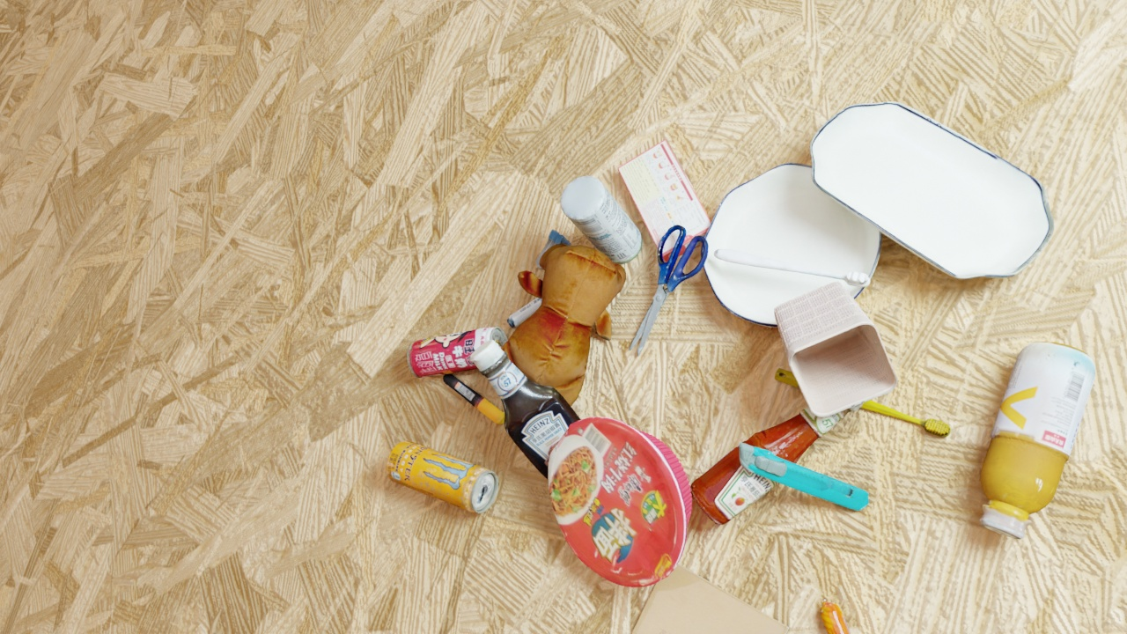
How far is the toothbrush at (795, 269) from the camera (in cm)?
91.8
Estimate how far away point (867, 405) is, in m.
0.874
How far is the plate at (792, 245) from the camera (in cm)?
95.6
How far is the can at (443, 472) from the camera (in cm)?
104.9
